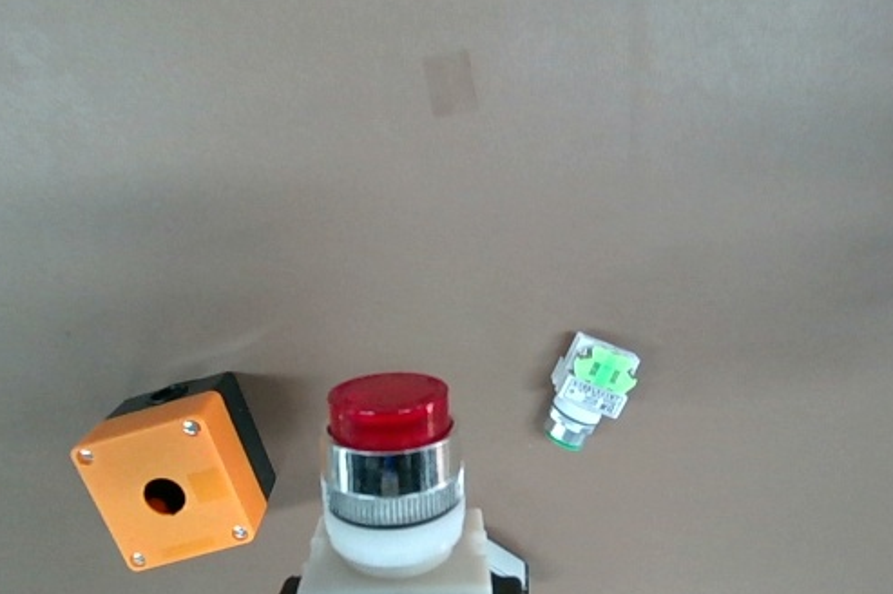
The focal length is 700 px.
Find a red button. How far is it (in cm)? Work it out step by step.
Pixel: (388, 410)
Edges: (330, 411), (448, 411)
Size in pixels = 448 − 330 = 118 px
True size ≈ 2.2 cm
Distance = focal length × true size ÷ size in pixels = 700 × 2.2 ÷ 118 = 13.1 cm
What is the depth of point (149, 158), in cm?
36.7
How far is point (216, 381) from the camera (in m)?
0.394
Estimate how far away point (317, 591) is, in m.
0.131
